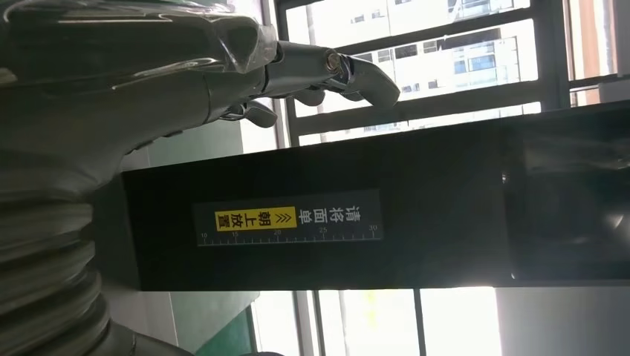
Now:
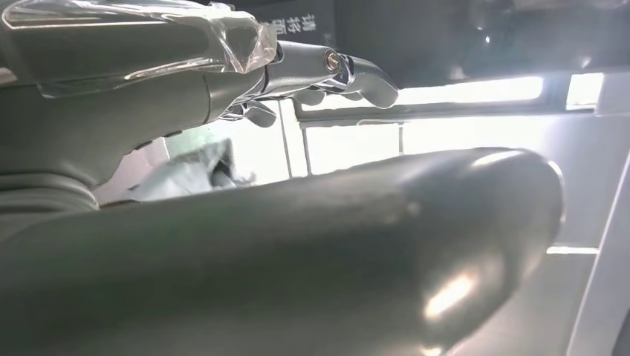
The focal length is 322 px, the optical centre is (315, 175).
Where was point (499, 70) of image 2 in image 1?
[583, 275]
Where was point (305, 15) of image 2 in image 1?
[349, 206]
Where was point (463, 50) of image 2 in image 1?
[533, 251]
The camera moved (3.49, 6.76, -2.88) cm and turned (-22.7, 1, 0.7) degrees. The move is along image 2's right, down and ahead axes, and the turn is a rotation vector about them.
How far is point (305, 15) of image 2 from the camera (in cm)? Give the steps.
In image 1: (349, 206)
Lens distortion: small
Corrected for the turn = (349, 206) rotated by (22.7, -1, -0.7) degrees = (344, 75)
Disparity in y = 75 − 15 = 60 px
Pixels from centre = 75 − 175 = -100 px
Depth = (focal length × move down − pixels from centre × move ahead) / disparity = (322 × 6.76 − (-100) × (-2.88)) / 60 = (2176.72 − 288) / 60 = 1888.72 / 60 = 31.5 cm
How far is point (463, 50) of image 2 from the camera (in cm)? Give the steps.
In image 1: (533, 251)
Lens distortion: small
Corrected for the turn = (533, 251) rotated by (22.7, -1, -0.7) degrees = (523, 119)
Disparity in y = 119 − 50 = 69 px
Pixels from centre = 119 − 175 = -56 px
Depth = (focal length × move down − pixels from centre × move ahead) / disparity = (322 × 6.76 − (-56) × (-2.88)) / 69 = (2176.72 − 161.28) / 69 = 2015.44 / 69 = 29.2 cm
